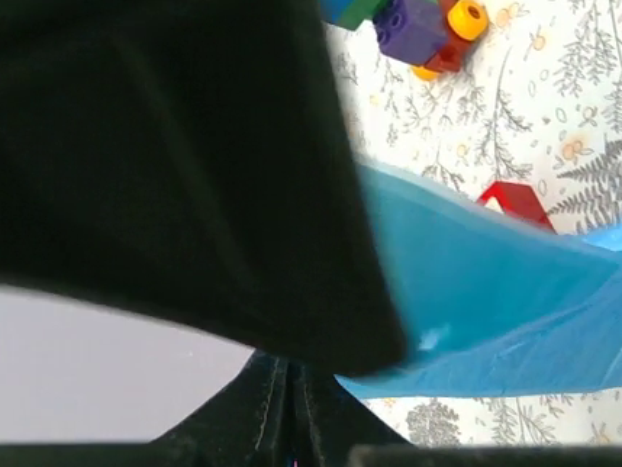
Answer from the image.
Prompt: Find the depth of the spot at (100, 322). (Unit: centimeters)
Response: The camera is 56.0 cm from the spot at (100, 322).

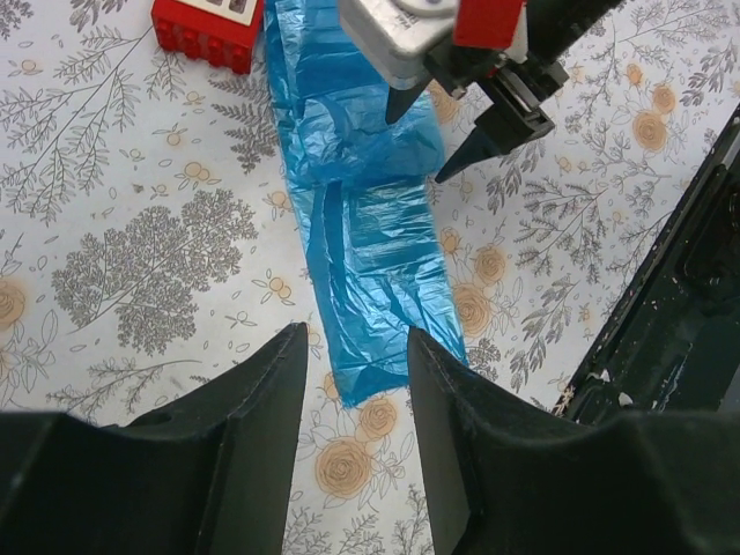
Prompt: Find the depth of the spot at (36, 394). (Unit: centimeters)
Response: The camera is 26.8 cm from the spot at (36, 394).

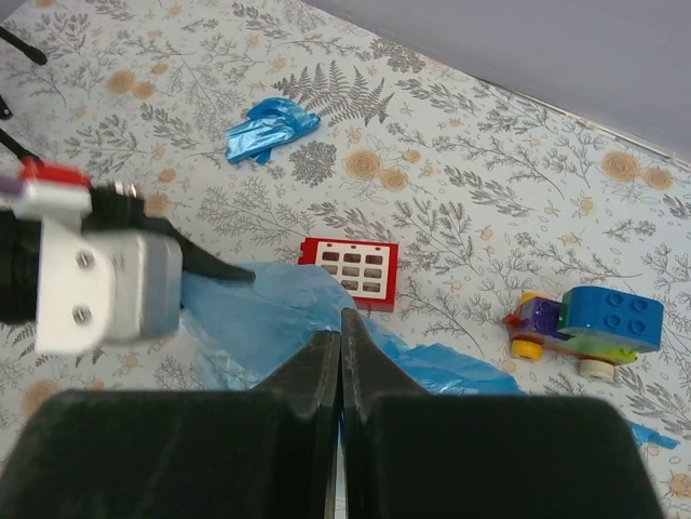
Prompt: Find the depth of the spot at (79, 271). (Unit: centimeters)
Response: The camera is 15.2 cm from the spot at (79, 271).

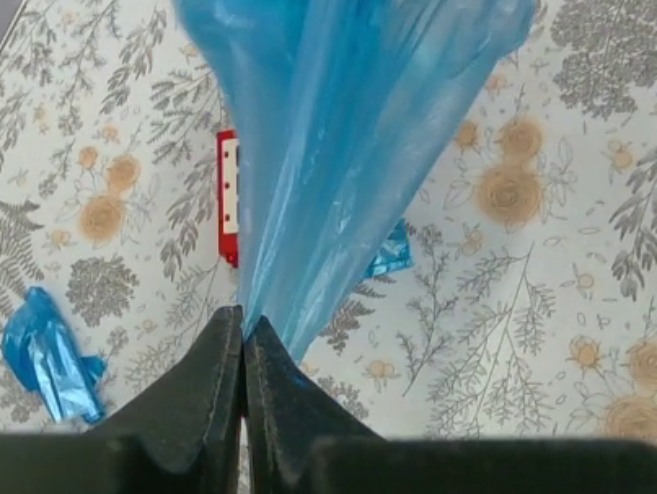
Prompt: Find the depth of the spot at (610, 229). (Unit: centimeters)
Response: The camera is 45.4 cm from the spot at (610, 229).

